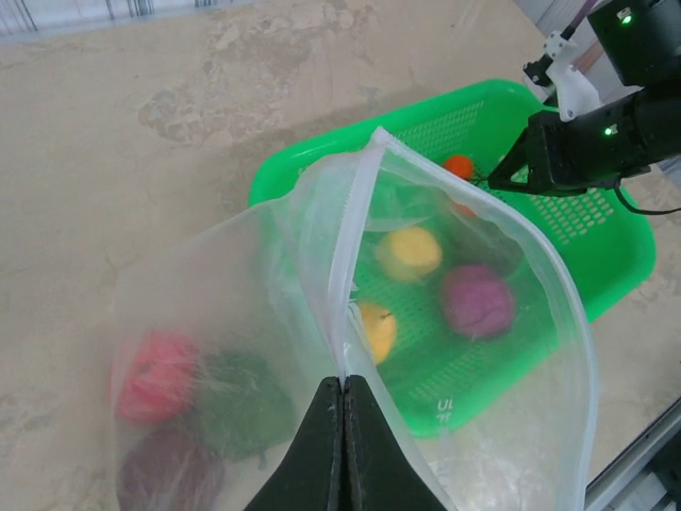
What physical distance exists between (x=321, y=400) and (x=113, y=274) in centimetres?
36.7

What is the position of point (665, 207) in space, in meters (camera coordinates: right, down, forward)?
(0.478, -0.066, 0.595)

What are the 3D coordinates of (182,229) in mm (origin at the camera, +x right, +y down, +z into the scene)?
(-155, -24, 417)

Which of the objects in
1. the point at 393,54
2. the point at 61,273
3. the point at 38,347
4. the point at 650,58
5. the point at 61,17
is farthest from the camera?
the point at 393,54

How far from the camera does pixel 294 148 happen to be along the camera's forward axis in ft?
1.219

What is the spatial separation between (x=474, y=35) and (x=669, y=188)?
377mm

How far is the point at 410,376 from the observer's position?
395mm

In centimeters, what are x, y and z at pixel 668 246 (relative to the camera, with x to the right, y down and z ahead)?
(45.8, -0.9, 56.4)

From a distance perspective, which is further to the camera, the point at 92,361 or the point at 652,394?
the point at 652,394

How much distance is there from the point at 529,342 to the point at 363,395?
325 mm

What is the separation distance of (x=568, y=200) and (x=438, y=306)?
0.697 ft

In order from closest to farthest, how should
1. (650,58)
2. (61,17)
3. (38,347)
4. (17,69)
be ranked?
(650,58), (38,347), (17,69), (61,17)

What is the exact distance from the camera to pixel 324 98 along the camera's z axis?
0.529 metres

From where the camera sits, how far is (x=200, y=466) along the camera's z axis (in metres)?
0.331

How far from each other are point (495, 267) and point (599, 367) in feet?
0.610

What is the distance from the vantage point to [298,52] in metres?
0.551

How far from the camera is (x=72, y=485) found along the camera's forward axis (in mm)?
315

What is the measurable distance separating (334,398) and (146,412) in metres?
0.321

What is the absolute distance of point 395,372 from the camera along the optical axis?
0.398m

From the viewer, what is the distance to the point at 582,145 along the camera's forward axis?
0.338m

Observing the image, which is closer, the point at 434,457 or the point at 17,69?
the point at 434,457

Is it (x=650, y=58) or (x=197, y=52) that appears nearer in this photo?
(x=650, y=58)

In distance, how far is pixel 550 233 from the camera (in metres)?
0.508
